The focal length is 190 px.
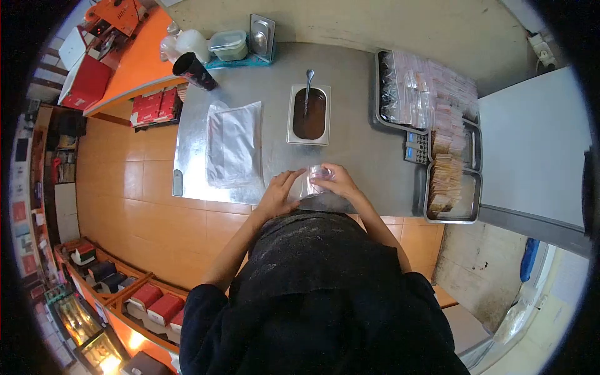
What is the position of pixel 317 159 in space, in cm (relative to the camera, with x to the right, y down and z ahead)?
(4.6, -11.0, 60.1)

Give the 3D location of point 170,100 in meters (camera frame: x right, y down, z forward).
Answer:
(-1.005, -0.710, 1.069)

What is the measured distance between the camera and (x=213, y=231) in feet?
4.66

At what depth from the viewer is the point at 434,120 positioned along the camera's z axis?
50.1 cm

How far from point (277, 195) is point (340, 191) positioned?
0.16m

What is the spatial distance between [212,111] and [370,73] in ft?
1.87

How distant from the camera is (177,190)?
23.48 inches

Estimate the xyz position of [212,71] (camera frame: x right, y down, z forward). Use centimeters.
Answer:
(-33.5, -45.2, 54.1)

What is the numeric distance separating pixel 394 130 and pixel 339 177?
0.29 m

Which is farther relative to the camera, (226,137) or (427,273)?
(427,273)

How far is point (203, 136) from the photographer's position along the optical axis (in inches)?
22.26

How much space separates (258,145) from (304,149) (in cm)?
14.5

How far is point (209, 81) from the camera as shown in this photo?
513 mm

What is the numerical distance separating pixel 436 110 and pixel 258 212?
0.66 meters

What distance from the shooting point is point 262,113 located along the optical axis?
0.57 metres

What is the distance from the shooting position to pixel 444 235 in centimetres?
135.3

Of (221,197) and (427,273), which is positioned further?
(427,273)

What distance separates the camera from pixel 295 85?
0.48 metres

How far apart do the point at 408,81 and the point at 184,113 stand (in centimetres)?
79.4

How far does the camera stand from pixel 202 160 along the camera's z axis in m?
0.57

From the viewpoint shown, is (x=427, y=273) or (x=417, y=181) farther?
(x=427, y=273)
